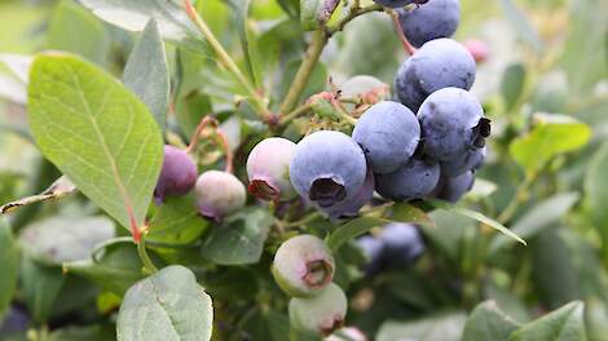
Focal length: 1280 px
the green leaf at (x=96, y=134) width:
19 mm
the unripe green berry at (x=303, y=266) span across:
12 mm
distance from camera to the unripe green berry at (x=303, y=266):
250 mm
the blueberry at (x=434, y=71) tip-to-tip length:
16 mm
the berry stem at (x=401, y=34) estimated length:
10 mm
